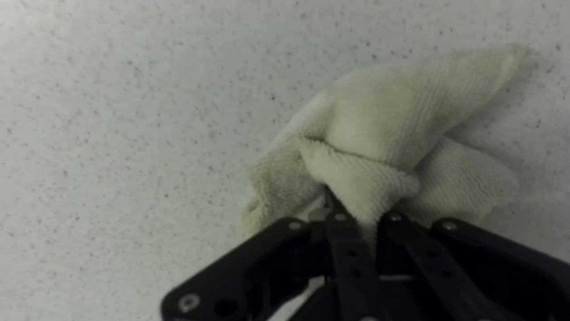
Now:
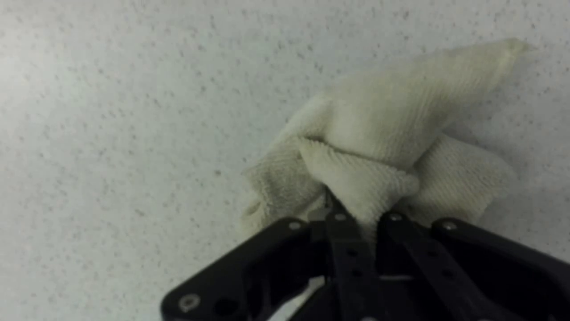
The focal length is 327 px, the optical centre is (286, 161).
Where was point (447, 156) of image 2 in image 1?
moved
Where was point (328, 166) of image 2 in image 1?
moved
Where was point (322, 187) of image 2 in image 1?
moved
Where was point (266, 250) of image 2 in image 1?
on the gripper
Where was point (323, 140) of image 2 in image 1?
moved
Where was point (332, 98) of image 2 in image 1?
moved
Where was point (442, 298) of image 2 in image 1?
on the gripper
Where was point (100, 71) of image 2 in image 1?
out of view
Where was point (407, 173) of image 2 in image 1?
moved
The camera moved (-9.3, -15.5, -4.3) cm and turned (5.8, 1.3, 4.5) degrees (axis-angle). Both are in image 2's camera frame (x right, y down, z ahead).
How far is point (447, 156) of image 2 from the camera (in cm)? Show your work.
In image 1: it moved, so can't triangulate
Estimated depth ≈ 15.2 cm
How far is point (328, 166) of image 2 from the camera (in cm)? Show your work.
In image 1: it moved, so can't triangulate
Estimated depth ≈ 14.4 cm
